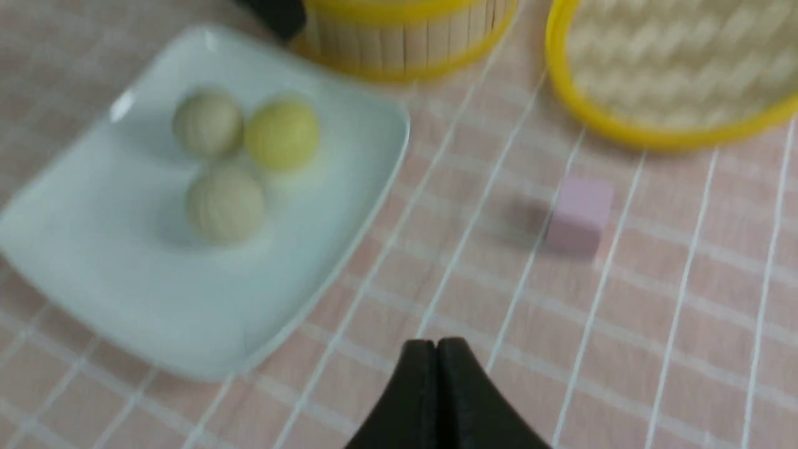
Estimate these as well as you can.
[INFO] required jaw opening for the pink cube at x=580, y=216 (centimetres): 3
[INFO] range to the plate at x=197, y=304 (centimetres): 38
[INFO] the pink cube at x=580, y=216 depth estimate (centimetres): 37
